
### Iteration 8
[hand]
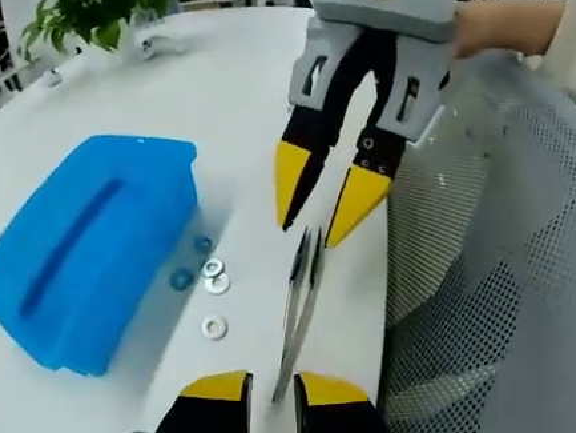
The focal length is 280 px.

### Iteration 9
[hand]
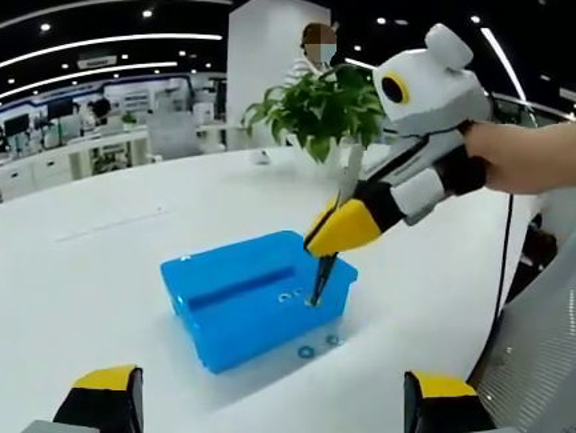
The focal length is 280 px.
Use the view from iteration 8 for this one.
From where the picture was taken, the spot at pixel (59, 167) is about 17.1cm away.

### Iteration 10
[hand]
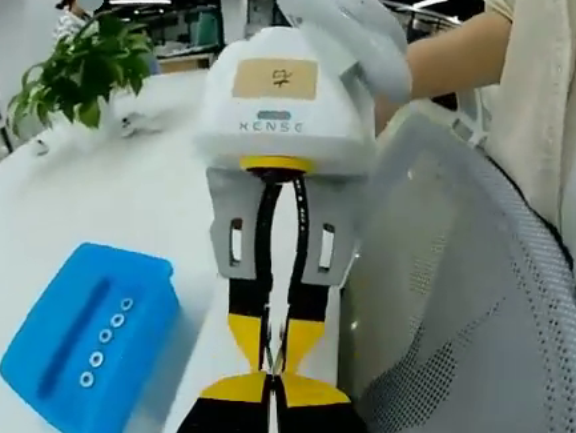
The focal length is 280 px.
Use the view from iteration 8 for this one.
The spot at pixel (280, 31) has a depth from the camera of 70.2cm.
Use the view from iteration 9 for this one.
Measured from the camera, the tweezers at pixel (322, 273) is 19.9cm away.
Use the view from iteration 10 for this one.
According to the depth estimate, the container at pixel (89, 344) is 19.7cm from the camera.
